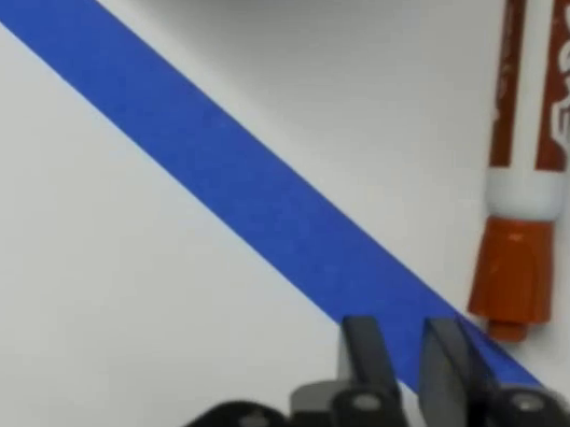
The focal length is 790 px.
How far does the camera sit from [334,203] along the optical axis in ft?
0.69

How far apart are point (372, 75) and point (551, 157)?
49mm

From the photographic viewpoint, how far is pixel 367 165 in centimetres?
20.7

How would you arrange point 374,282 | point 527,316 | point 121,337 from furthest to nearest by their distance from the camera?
point 121,337 → point 374,282 → point 527,316

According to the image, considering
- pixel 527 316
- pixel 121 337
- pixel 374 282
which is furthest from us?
pixel 121 337

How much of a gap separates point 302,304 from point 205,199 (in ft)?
0.13

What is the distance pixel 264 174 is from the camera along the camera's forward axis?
21.5 cm

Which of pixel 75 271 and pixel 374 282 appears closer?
pixel 374 282

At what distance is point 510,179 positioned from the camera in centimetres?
18.8

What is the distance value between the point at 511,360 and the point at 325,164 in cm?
6.9

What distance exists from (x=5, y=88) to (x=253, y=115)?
8.0 cm

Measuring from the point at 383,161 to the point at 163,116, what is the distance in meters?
0.06

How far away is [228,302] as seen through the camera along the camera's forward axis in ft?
0.72

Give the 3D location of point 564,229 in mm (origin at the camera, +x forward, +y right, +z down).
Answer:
(193, 67, 4)

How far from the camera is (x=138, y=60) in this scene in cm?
22.5

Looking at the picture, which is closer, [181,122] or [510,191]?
[510,191]

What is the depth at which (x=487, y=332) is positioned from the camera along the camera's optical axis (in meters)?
0.20

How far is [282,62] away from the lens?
0.21 meters

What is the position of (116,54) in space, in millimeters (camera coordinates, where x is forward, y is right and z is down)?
(227, -48, -45)

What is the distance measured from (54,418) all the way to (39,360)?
0.062 ft

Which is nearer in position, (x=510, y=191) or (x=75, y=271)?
(x=510, y=191)

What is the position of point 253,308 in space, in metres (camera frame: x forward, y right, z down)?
(0.218, -0.009, 0.026)

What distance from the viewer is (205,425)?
0.12m
